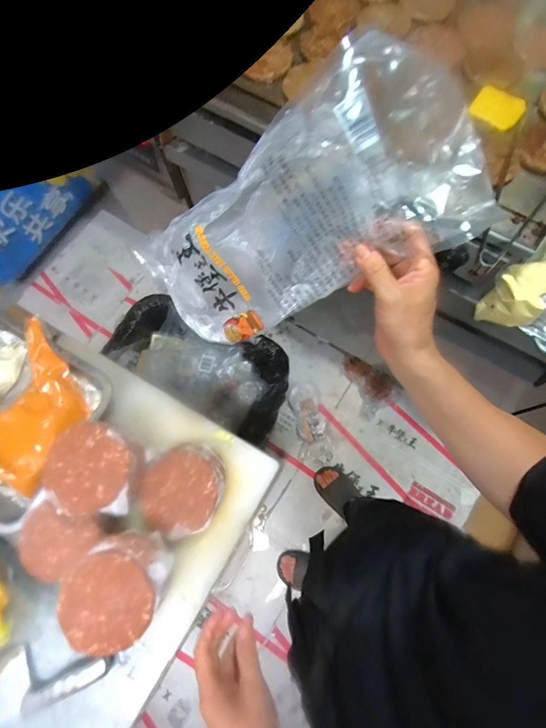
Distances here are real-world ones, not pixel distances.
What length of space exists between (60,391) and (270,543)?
93.2 centimetres

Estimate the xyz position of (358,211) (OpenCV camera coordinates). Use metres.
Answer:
(0.075, -0.133, 0.319)

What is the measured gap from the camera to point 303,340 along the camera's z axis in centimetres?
143.3

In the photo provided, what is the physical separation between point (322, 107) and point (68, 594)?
553 mm

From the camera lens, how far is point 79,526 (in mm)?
494

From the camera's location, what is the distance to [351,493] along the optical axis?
49.93 inches

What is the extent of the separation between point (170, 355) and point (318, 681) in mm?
631

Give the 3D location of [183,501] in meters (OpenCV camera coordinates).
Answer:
(-0.123, 0.190, 0.501)

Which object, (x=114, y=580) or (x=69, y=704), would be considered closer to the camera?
(x=114, y=580)

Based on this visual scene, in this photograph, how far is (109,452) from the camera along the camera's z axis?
46.4 cm

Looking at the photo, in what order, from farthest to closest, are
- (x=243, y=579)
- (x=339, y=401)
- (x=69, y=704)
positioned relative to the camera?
(x=339, y=401)
(x=243, y=579)
(x=69, y=704)

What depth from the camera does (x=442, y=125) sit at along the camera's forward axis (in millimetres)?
293

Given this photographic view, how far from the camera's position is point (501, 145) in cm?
57.1

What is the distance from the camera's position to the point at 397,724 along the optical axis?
248 mm

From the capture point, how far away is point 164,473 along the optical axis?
0.52 m

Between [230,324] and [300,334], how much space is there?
1059 mm

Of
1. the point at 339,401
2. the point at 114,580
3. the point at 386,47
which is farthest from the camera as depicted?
the point at 339,401

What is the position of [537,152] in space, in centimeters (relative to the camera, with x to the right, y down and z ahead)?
(39.7, -31.8, 54.8)

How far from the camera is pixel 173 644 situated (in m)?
0.51

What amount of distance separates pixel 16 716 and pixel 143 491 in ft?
1.11

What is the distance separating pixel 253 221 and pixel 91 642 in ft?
1.58

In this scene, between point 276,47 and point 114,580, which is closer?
point 114,580
